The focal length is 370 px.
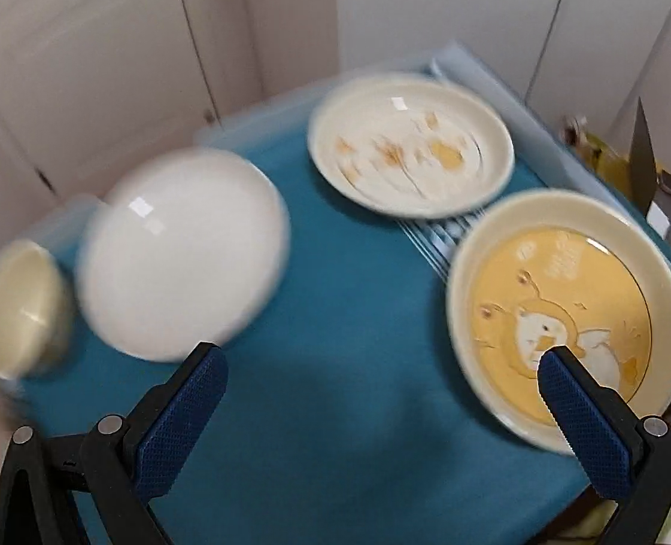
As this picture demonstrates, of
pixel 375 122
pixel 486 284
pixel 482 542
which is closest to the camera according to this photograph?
pixel 482 542

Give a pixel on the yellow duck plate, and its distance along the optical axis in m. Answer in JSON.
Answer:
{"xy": [567, 316], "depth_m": 0.234}

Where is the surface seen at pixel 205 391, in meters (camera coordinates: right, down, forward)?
(-0.038, 0.034, 0.096)

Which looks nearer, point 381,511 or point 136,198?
point 381,511

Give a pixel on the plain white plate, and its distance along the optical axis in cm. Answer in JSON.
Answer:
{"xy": [181, 253], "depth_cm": 28.0}

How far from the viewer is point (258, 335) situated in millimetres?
252

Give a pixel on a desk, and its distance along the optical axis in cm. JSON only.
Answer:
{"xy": [337, 415], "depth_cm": 22.2}

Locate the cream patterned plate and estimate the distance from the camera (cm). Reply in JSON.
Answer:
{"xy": [412, 146], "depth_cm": 31.3}

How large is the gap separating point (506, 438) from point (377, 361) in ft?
0.332

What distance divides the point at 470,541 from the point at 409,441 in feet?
0.263

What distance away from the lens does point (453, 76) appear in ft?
1.085

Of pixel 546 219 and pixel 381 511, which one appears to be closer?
pixel 381 511

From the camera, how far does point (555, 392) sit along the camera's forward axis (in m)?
0.088

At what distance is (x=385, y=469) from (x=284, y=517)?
7.2cm

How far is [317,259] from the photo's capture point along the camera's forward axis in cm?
27.6

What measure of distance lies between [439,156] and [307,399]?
8.98 inches

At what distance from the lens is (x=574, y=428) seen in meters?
0.075

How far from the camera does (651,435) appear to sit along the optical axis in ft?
0.172

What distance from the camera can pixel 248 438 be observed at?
0.218 meters

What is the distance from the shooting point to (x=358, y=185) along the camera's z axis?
0.970 feet

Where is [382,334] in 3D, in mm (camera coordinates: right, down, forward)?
(32, 42, 245)
